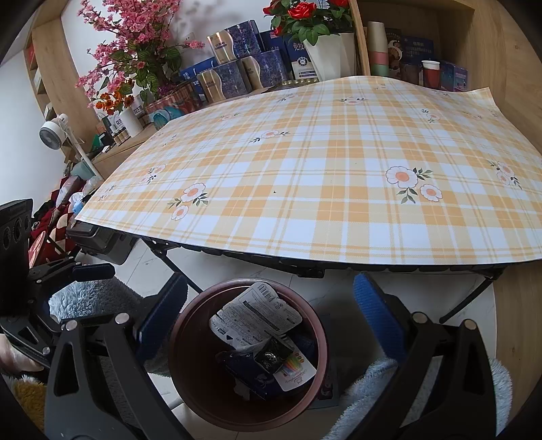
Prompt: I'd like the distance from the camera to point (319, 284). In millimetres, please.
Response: It's about 642 mm away.

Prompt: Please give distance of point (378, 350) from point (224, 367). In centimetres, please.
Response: ~41.9 cm

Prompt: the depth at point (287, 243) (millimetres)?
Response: Roughly 180 mm from the viewpoint.

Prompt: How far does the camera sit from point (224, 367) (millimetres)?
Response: Approximately 324 mm.

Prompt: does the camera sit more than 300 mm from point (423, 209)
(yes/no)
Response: no

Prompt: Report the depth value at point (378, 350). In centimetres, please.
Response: Roughly 44.3 cm.

